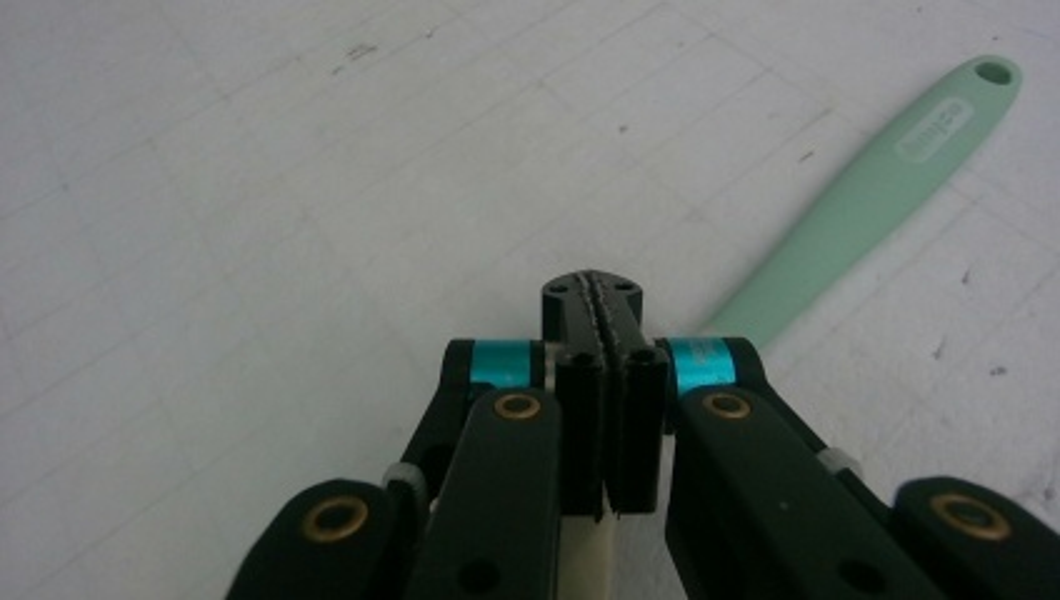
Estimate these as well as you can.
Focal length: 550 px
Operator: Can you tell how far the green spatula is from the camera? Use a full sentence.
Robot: The image puts the green spatula at a depth of 12.7 cm.
